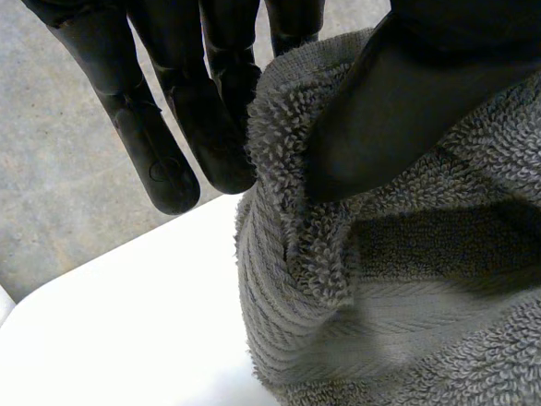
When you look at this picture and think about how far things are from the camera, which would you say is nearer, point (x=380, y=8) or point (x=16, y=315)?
point (x=16, y=315)
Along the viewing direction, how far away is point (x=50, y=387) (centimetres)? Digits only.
36.6
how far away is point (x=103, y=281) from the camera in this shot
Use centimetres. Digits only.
51.4
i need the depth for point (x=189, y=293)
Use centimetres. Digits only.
42.8
